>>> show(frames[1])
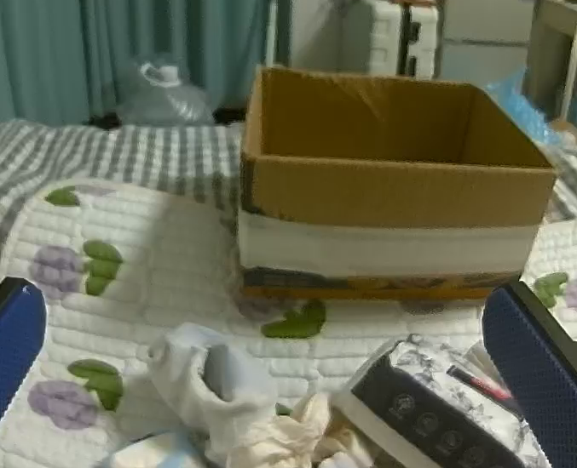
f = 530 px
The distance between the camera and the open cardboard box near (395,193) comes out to 0.320 m.
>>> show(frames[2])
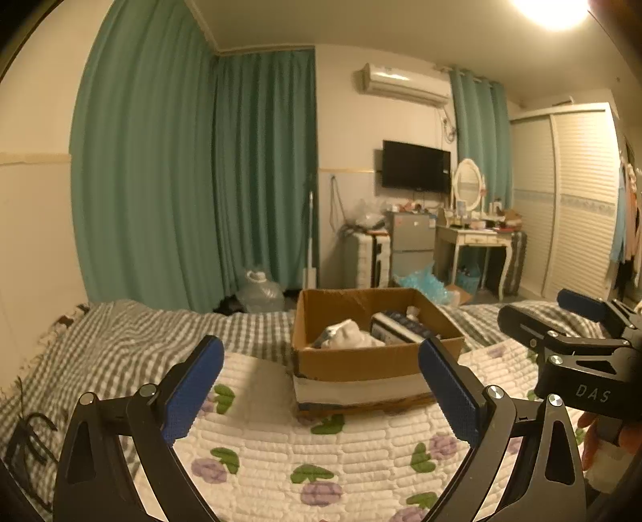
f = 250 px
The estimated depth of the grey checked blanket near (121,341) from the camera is 0.329 m.
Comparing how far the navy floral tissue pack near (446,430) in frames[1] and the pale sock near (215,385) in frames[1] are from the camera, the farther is the pale sock.
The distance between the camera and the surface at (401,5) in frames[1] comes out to 1.654 m.
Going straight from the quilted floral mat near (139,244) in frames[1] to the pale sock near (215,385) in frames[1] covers 0.151 m.
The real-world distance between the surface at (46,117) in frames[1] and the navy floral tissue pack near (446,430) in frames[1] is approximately 1.759 m.
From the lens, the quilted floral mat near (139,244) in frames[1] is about 0.390 m away.
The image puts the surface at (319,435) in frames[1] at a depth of 0.257 m.
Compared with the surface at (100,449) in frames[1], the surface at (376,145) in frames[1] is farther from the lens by 0.196 m.
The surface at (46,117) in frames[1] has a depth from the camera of 1.660 m.
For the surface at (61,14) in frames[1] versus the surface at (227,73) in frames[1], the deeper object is the surface at (227,73) in frames[1].
